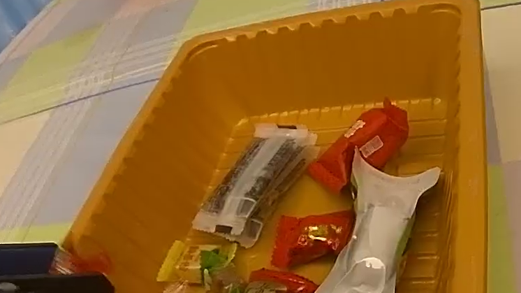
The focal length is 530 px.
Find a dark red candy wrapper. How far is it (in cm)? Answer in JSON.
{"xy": [306, 239], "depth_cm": 27.3}
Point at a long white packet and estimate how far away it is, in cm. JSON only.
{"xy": [364, 273], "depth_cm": 24.0}
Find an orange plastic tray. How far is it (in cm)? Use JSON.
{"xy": [314, 71], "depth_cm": 36.0}
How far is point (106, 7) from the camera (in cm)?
69.9
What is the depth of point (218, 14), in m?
0.542
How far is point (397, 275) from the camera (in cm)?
24.4
